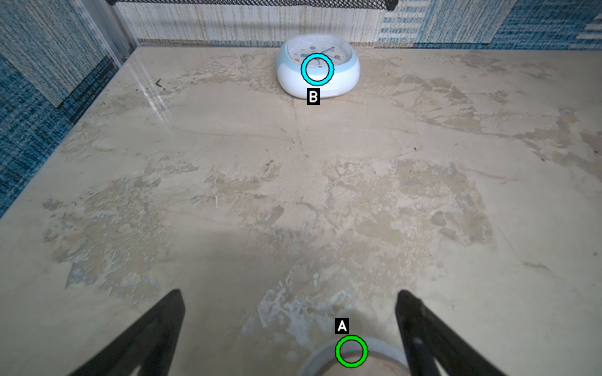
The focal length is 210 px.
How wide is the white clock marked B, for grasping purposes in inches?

3.9in

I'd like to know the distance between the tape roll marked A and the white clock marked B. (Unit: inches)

9.8in

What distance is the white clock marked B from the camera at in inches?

9.7in

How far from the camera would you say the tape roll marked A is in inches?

4.7in

